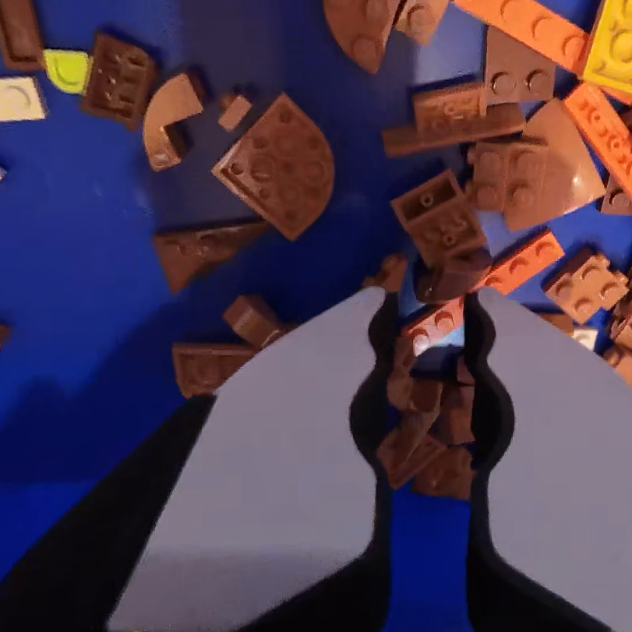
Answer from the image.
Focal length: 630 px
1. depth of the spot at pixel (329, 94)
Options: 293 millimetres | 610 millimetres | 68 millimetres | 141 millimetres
141 millimetres
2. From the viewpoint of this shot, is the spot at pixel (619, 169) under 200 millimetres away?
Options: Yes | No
Yes
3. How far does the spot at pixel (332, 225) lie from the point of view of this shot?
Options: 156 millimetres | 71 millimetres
156 millimetres
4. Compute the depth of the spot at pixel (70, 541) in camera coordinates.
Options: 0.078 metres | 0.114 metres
0.078 metres
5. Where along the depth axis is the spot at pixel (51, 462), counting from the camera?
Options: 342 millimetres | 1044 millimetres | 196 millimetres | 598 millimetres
196 millimetres
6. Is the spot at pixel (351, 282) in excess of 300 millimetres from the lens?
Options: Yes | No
No
